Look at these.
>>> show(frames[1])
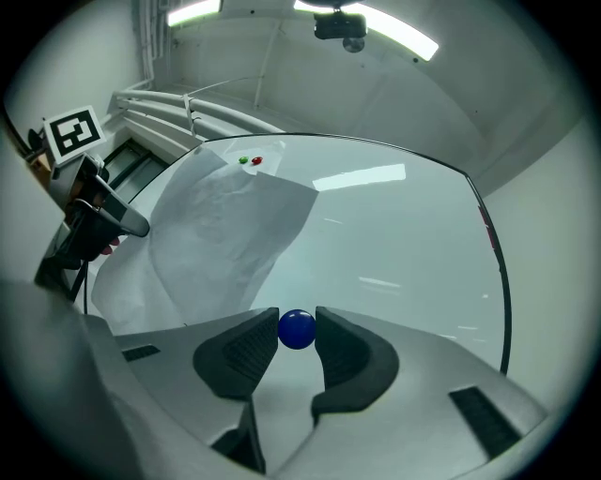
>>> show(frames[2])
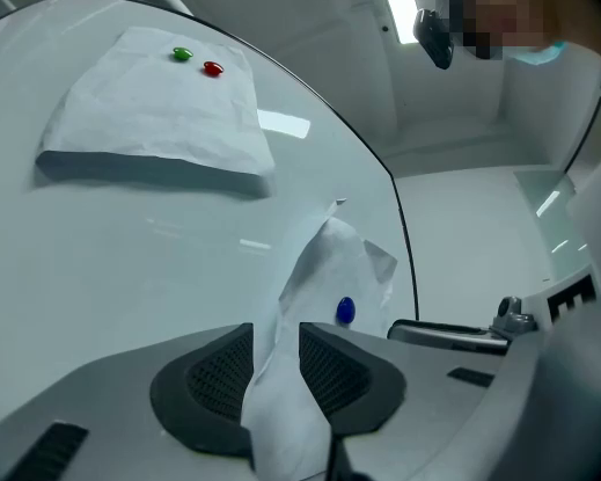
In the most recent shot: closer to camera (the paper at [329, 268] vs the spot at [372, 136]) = paper at [329, 268]
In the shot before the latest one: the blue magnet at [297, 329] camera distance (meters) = 0.098
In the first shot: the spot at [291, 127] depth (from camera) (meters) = 1.737
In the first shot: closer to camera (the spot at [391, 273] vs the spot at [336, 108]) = spot at [391, 273]
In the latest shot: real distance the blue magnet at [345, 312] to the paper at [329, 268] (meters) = 0.052
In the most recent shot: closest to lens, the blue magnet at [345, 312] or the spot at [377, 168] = blue magnet at [345, 312]
